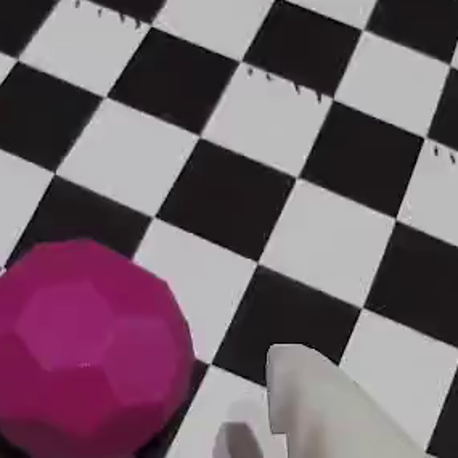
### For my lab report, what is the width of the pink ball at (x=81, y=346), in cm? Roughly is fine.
3

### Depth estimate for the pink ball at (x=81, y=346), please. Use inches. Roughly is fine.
5

